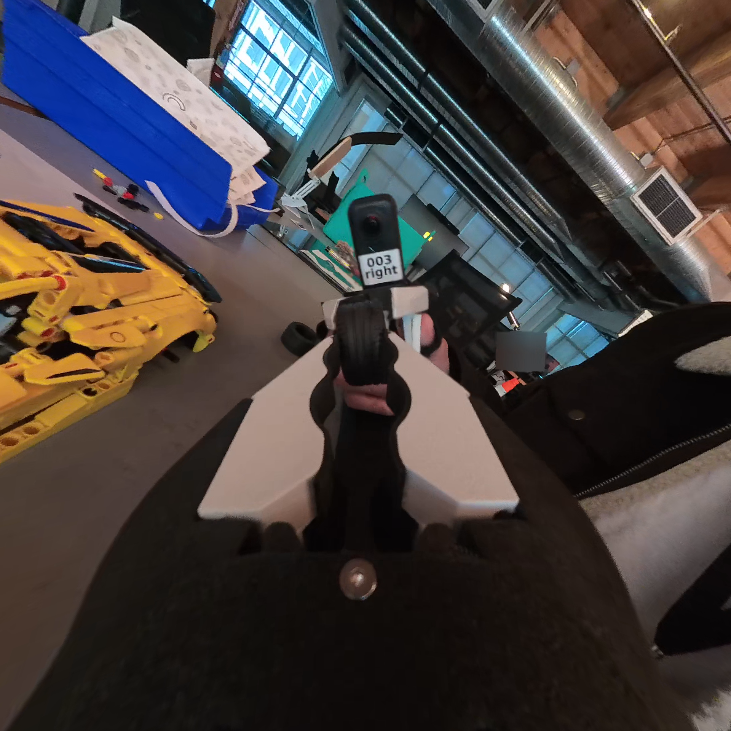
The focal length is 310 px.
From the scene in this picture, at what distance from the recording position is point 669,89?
2.411 m

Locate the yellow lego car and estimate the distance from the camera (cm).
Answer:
[79, 324], 13.7 cm

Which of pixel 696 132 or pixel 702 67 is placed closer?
pixel 702 67

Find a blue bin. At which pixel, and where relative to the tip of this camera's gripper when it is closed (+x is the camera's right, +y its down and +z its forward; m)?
(118,118), offset (-0.305, -0.291, 0.226)

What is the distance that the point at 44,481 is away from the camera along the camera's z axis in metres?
0.128

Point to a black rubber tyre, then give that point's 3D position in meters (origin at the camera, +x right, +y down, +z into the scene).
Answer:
(362, 344), at (-0.001, -0.010, 0.140)

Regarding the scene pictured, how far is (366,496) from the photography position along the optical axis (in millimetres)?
222

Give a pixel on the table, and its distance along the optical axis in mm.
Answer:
(118,454), 154 mm

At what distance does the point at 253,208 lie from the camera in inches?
20.99

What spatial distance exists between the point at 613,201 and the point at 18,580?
14.524 feet

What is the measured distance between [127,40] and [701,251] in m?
4.664

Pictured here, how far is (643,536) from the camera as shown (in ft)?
0.758

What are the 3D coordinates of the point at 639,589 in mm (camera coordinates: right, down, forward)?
(196, 160, 220)

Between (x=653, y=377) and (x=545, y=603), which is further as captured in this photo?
(x=653, y=377)

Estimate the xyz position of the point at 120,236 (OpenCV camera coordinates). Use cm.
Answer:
(-16.2, -8.6, 20.3)

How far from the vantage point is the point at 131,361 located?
15.9 cm

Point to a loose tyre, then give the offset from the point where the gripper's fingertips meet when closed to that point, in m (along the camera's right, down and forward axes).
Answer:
(299, 336), offset (-0.074, -0.018, 0.191)

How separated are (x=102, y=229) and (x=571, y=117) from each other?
391.8 centimetres

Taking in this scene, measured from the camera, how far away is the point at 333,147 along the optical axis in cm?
127.5

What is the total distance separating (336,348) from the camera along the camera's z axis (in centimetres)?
12.2

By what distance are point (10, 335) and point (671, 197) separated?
438.2cm

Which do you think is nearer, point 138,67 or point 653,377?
point 653,377
